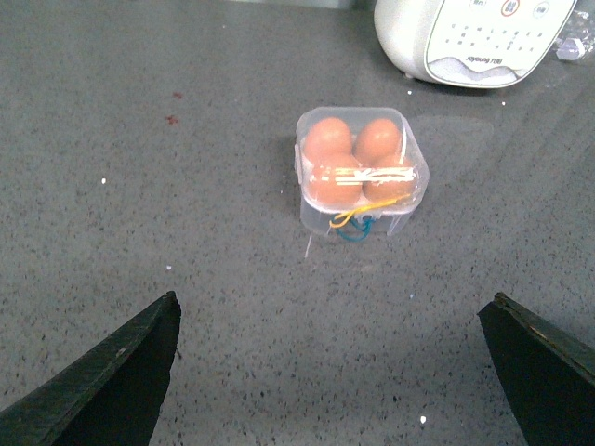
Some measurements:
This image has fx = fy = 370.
Question: i need the depth for the box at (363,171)
Use m.
Answer: 0.274 m or so.

Question: i need the depth for the white appliance
Use m.
Answer: 0.419 m or so.

Question: i need the depth for the egg at (378,139)
Use m.
Answer: 0.301 m or so.

Question: State the lateral offset of the egg at (378,139) with respect to the gripper tips. Use m.
Answer: 0.058 m to the right or so.

Question: Give the horizontal offset in the image from the fingertips to the box. Use m.
Answer: From here, 0.040 m to the right.

Question: Side offset from my fingertips to the white appliance, in m?
Answer: 0.198 m to the right to line up with the white appliance.

